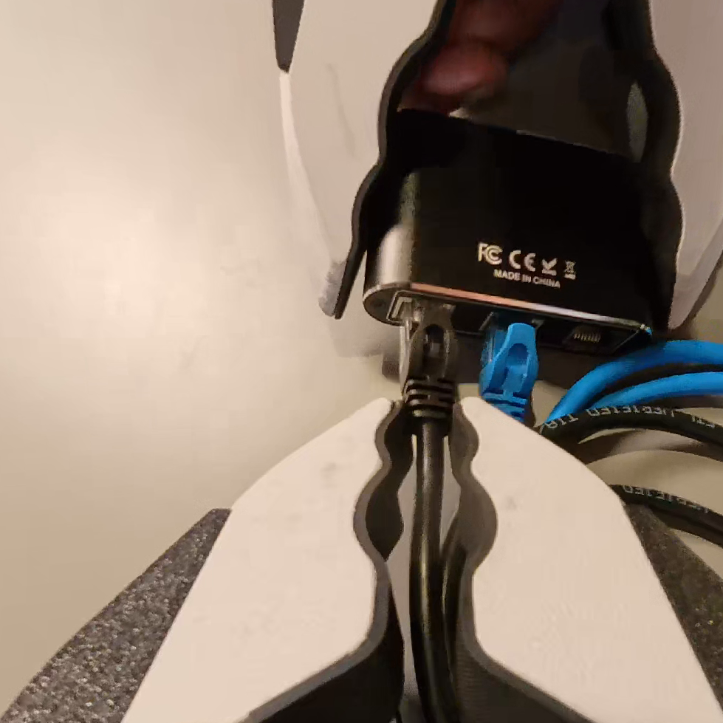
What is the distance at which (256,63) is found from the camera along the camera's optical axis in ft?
0.79

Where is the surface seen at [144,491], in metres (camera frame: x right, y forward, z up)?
(-0.059, 0.169, -0.038)

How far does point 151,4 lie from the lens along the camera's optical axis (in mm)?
262

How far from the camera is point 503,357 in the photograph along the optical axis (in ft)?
0.47

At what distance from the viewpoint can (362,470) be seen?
10.1 centimetres

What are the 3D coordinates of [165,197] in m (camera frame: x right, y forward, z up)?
(-0.063, 0.217, 0.051)

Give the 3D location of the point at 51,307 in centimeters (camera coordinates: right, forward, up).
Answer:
(-9.5, 20.3, 1.3)

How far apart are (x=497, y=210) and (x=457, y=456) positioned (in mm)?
72

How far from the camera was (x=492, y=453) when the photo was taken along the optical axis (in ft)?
0.34

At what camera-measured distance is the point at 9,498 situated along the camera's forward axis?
0.17 metres

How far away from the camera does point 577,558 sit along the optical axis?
7.8 cm

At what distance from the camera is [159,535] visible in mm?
163

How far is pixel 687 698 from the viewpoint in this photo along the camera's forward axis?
0.06m
